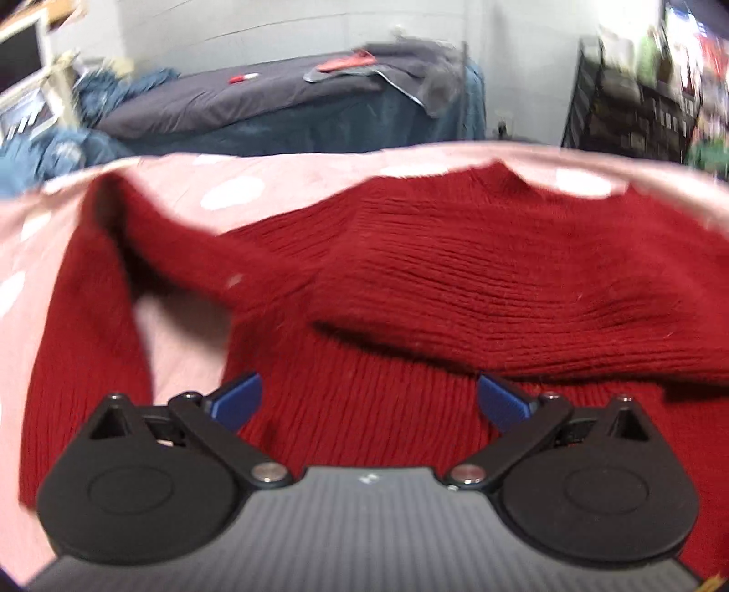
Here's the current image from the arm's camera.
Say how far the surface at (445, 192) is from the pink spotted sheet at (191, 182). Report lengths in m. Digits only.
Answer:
0.311
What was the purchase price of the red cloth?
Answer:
The photo cannot show that.
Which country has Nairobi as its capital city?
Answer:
Nairobi is the capital city of Kenya.
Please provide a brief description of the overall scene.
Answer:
A dark red garment or cloth lies spread over a pale pink surface with white spots. The black and grey parts of a gripper with blue pads appear in the foreground. Behind the surface are dark and blue fabrics, a pale wall and a black rack.
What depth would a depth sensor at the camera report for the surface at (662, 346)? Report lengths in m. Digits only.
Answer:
0.138
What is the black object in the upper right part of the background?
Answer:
It appears to be a black wire rack.
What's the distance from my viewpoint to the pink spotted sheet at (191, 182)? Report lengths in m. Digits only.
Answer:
0.374
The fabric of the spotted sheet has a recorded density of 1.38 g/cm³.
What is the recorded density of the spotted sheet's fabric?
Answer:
The recorded density of the fabric is 1.38 g/cm³.
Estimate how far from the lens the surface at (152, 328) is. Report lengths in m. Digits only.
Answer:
0.214
